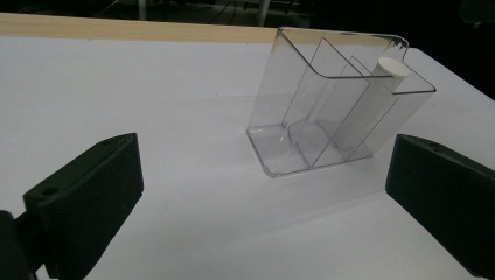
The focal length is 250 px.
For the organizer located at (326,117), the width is 5 in.
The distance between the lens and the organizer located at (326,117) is 7 in.
